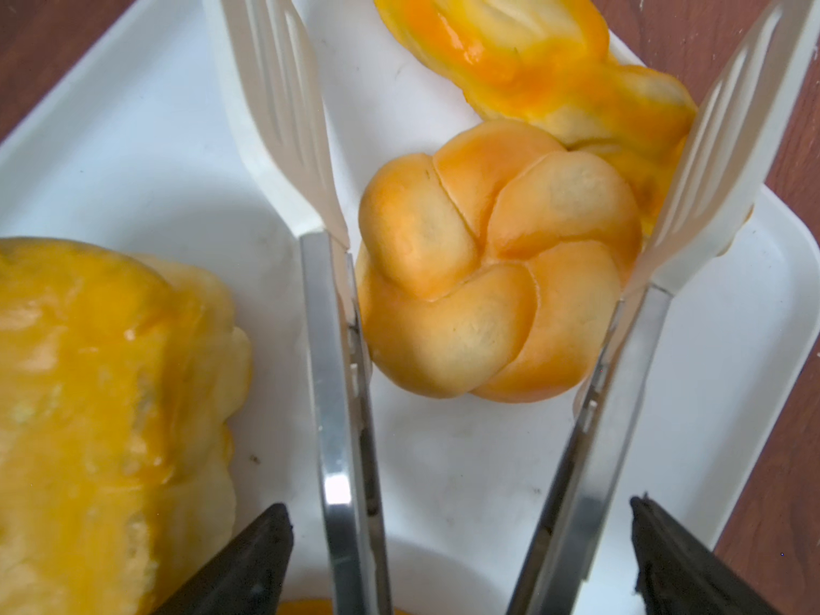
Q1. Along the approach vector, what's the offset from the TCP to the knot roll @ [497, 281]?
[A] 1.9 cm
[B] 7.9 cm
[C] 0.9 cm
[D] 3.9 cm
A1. D

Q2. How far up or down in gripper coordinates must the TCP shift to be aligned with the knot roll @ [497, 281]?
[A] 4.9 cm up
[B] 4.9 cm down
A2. A

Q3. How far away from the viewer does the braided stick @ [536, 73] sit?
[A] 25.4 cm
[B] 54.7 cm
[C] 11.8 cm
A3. C

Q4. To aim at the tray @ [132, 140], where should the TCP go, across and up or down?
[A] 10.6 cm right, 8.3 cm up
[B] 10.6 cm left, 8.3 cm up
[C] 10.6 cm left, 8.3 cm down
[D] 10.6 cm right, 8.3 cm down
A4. B

